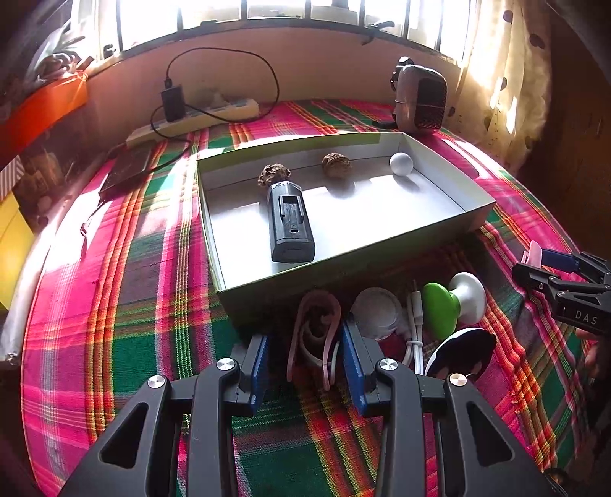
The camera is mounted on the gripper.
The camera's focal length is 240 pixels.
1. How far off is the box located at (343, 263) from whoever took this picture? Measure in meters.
About 0.118 m.
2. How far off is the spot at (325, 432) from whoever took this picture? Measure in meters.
About 0.091 m.
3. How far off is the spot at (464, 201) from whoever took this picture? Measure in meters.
About 0.199 m.
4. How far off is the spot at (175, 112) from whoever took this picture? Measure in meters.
About 0.317 m.
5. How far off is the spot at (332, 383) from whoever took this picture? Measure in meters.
About 0.105 m.
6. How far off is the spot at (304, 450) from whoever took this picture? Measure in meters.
About 0.085 m.
